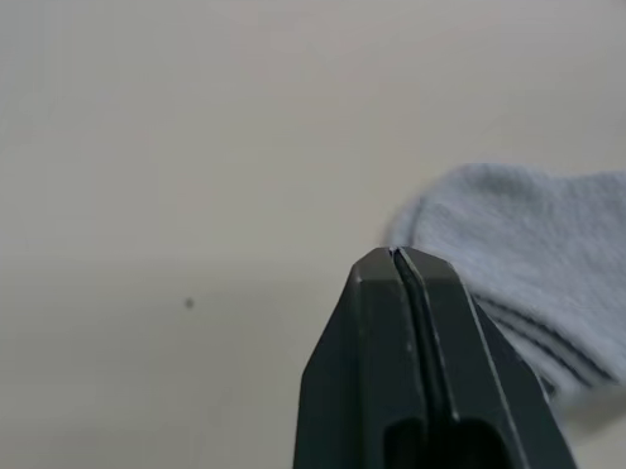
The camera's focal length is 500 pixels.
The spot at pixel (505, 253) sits 15.2 cm from the camera.
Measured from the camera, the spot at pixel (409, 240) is 15.8 cm away.
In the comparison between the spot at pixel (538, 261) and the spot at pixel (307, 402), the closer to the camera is the spot at pixel (307, 402).
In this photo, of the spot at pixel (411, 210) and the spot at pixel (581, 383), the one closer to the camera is the spot at pixel (581, 383).
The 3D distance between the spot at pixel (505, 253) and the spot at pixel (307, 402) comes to 10.9 cm.
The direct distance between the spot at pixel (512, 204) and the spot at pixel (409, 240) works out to 4.0 cm.
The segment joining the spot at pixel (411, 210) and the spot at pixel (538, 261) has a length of 4.5 cm.
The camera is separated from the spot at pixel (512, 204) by 16.6 cm.
